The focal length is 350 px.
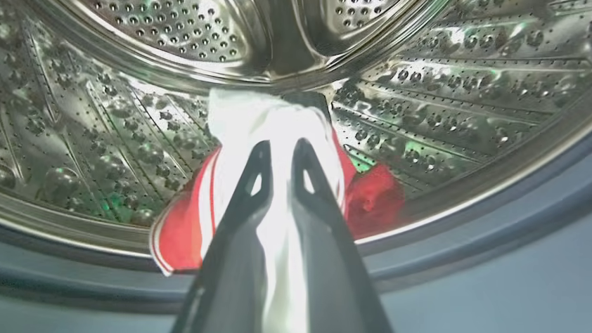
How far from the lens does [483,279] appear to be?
190 millimetres

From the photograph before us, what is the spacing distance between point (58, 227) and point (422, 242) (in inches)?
8.24

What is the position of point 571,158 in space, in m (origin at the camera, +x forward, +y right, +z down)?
(0.179, 0.143, -0.004)

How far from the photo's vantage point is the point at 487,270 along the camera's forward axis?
19.0cm

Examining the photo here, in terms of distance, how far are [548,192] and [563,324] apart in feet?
0.210

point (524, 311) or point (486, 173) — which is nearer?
point (524, 311)

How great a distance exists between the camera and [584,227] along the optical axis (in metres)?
0.164

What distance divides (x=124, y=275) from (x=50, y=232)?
44mm

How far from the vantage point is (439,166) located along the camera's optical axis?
0.265m

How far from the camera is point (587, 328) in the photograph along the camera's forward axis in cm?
14.9

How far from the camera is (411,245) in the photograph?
225 mm

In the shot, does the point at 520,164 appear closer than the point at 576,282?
No

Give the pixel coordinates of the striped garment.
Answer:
(183, 230)

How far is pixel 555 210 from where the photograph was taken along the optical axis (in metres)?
0.178

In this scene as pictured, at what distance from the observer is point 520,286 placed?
17.6 cm

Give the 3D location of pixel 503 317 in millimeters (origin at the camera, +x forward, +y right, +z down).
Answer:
(175, 101, 73)

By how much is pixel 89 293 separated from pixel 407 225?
0.615ft
